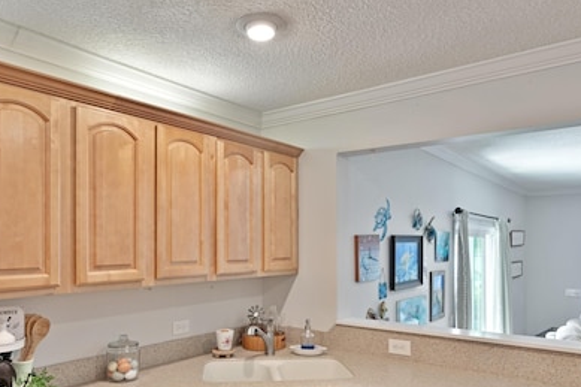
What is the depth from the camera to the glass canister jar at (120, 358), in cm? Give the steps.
Opposite edges: (122, 334), (122, 382)
Physical span parallel to the image plane ~ 22.3 cm
Span in the image = 382 - 334 = 48 px
Focal length ~ 470 px
Depth = focal length * physical span / span in the image = 470 * 22.3 / 48 = 218.4 cm
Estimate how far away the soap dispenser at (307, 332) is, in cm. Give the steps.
Opposite edges: (308, 319), (305, 349)
Physical span parallel to the image plane ~ 18.0 cm
Span in the image = sqrt((308 - 305)**2 + (349 - 319)**2) = 30 px
Depth = focal length * physical span / span in the image = 470 * 18.0 / 30 = 282.0 cm
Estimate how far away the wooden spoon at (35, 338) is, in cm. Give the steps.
Opposite edges: (36, 313), (30, 360)
Physical span parallel to the image plane ~ 18.7 cm
Span in the image = sqrt((36 - 30)**2 + (360 - 313)**2) = 47 px
Depth = focal length * physical span / span in the image = 470 * 18.7 / 47 = 187.0 cm
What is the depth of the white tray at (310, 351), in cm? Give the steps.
Opposite edges: (288, 349), (327, 350)
Physical span parallel to the image plane ~ 22.1 cm
Span in the image = sqrt((327 - 288)**2 + (350 - 349)**2) = 39 px
Depth = focal length * physical span / span in the image = 470 * 22.1 / 39 = 266.3 cm
